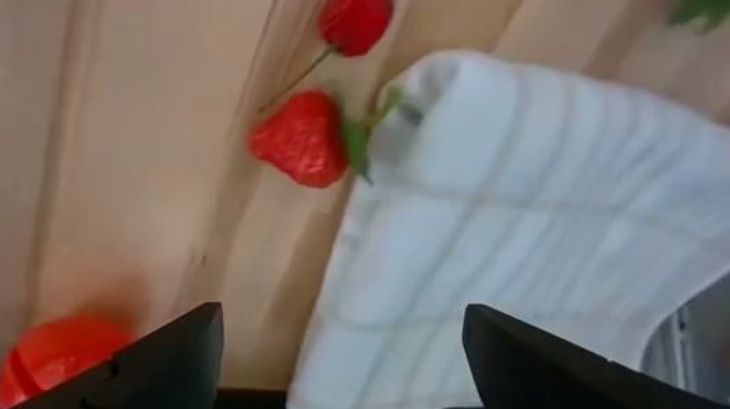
Prompt: Give the lateral move that would center the gripper on the white cloth at (549, 209). Use inches. Answer in a sentence.
Response: The lateral shift required before the jaws line up with the white cloth at (549, 209) is 3.5 inches right.

Prompt: Gripper-to-red ball at (73, 342) alignment offset, please. Use inches. Answer in a sentence.
Response: The horizontal and vertical correction to target the red ball at (73, 342) is 3.8 inches left and 1.5 inches down.

Prompt: From the wrist camera's point of view, how high or low is the white cloth at (549, 209) relative to the gripper's aim, in inches? Answer in a sentence.
Response: For the arm to point straight at the white cloth at (549, 209), its up/down shift in the gripper's own frame is 0.3 inches up.

